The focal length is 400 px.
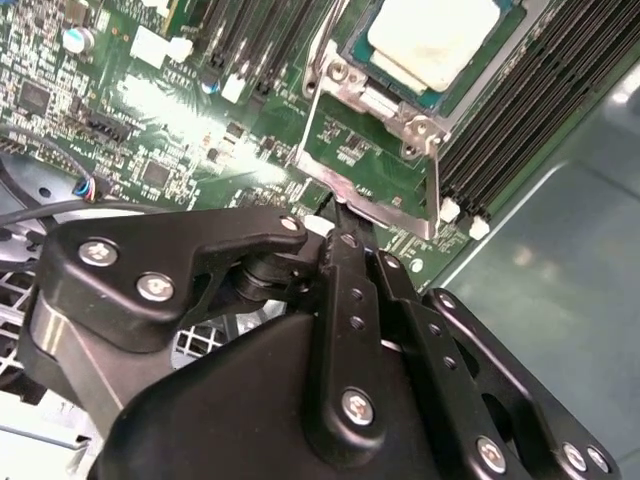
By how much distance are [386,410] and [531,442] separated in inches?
1.73

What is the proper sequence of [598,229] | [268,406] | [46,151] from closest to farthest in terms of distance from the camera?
[268,406]
[598,229]
[46,151]

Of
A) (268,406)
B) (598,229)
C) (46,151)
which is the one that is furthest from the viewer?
(46,151)

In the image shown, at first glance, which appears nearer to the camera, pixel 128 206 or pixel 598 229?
pixel 598 229

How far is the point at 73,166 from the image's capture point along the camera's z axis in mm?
188

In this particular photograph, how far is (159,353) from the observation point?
70 millimetres

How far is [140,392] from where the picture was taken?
62 millimetres

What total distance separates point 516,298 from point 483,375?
9.4cm

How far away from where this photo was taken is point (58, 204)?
18.4 centimetres

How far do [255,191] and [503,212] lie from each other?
0.131 m

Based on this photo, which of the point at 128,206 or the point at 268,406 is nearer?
the point at 268,406

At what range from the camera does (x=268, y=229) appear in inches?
4.17

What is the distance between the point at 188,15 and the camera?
0.138m

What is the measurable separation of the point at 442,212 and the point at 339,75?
81 millimetres

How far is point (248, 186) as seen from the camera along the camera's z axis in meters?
0.199

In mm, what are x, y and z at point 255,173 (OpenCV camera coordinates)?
(-31, -32, 196)

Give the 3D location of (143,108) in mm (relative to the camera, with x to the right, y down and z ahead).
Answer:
(-78, -58, 177)

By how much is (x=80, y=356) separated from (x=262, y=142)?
0.457ft

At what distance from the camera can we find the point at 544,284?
172mm

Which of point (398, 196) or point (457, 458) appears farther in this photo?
point (398, 196)

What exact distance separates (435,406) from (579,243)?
0.130 m

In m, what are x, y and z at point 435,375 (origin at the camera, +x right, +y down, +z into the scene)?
(0.023, 0.027, 0.078)

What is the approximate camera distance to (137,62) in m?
0.167
